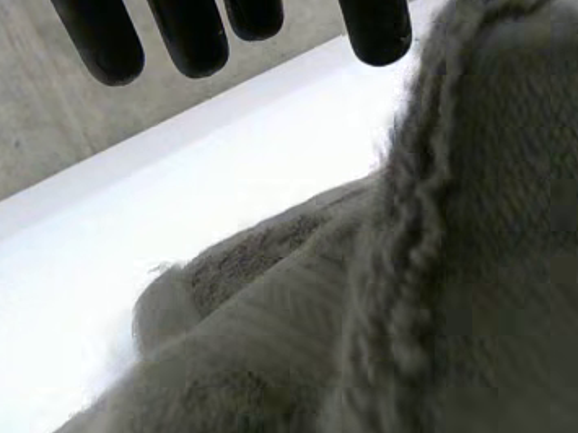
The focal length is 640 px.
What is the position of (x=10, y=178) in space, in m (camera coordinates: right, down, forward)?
(-0.239, -0.034, 0.571)

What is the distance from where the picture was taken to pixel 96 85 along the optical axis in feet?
1.91

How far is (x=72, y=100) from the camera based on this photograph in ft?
1.90

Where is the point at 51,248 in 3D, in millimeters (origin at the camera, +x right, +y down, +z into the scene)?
(-141, 18, 397)

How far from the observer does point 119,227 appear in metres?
0.39

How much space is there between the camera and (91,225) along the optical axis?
0.41m

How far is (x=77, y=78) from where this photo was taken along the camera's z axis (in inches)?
22.69

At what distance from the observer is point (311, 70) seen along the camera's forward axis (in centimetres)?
57.1

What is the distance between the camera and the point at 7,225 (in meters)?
0.49

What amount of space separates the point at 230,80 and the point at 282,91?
0.11 metres

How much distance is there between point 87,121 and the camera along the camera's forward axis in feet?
1.93

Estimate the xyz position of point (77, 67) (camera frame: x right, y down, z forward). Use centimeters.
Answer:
(-18.7, -13.3, 57.5)

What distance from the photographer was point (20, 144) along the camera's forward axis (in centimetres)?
56.8
